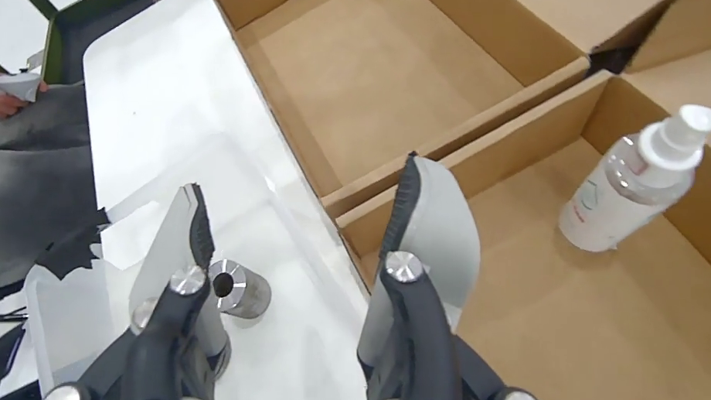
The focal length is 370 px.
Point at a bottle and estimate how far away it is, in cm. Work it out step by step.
Position in the image: (630, 178)
Endpoints: (613, 144), (669, 207)
Span in the image = √((669 - 613)² + (207 - 144)²) = 84 px
True span ≈ 4.1 cm
Depth = focal length × true span / span in the image = 370 × 4.1 / 84 = 18.1 cm
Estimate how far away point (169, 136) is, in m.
0.428
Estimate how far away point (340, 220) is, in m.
0.245
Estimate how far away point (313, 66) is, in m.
0.401
